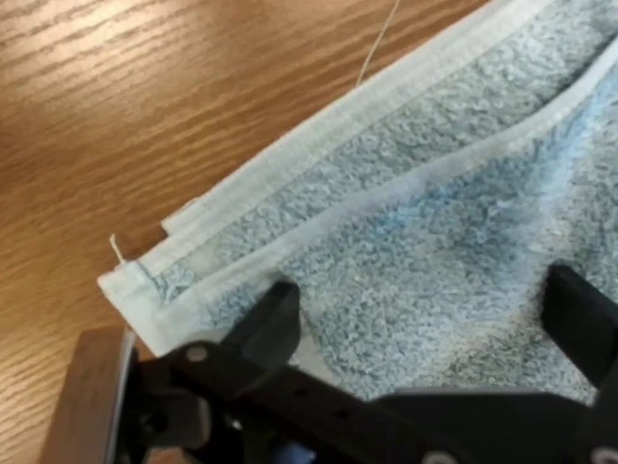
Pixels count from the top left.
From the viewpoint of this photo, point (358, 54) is 13.6 cm away.
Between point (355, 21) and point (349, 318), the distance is 9.0 cm.
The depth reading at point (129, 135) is 14.0 cm.
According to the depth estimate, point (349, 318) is 15.3 cm from the camera.
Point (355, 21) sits 13.4 cm from the camera.
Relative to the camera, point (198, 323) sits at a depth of 15.0 cm.
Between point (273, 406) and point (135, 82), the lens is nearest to point (273, 406).
